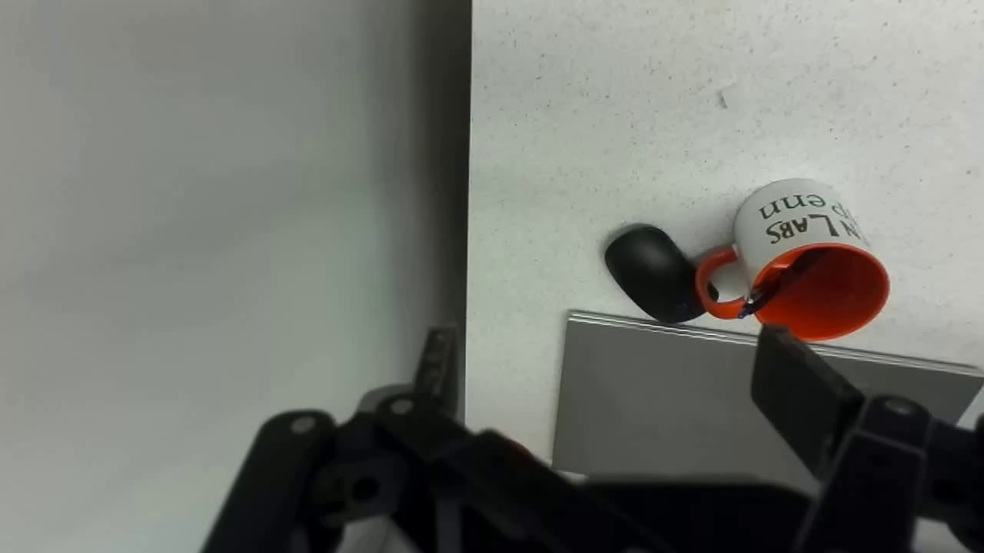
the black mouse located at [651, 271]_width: 6 cm
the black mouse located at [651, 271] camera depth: 49 cm
